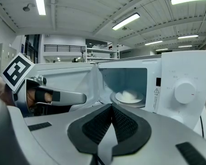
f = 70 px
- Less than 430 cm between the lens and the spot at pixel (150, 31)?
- Yes
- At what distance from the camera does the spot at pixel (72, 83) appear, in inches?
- 12.8 in or so.
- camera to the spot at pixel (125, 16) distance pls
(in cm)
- I'd say 167.8 cm.
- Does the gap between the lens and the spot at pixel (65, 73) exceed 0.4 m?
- No
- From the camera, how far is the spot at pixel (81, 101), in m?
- I'd say 0.148 m.
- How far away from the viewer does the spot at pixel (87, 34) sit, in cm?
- It's 303.3 cm away.
